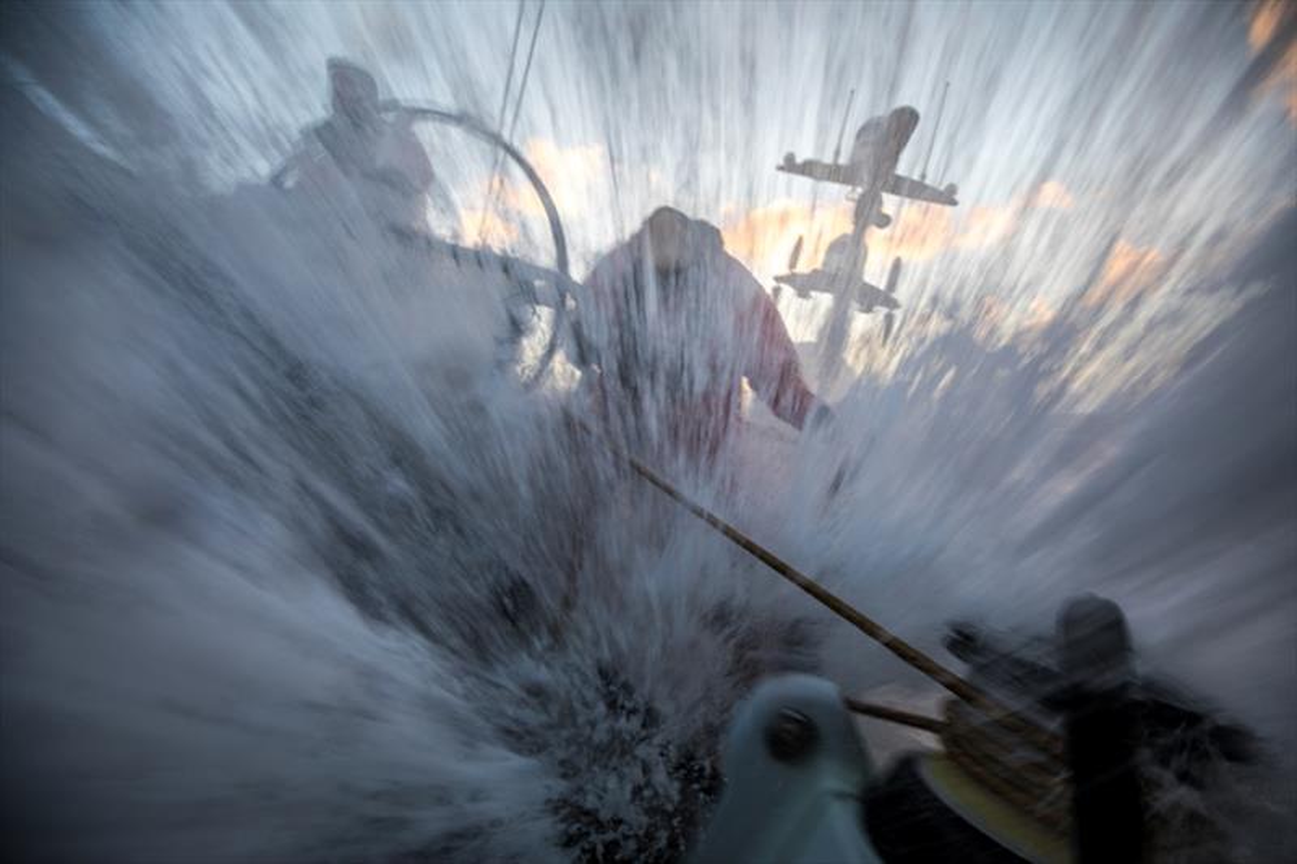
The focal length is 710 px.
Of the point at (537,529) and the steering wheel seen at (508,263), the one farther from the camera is the steering wheel seen at (508,263).
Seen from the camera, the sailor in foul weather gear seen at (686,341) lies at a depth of 2.2 m.
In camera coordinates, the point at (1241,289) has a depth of 1.7 m.
